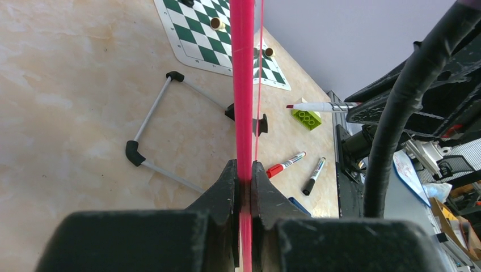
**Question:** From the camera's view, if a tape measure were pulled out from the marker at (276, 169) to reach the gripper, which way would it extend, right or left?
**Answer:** left

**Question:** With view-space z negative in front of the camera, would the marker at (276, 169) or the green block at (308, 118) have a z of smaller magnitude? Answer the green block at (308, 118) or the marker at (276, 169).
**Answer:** the marker

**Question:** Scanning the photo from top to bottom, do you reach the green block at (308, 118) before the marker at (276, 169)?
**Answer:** yes

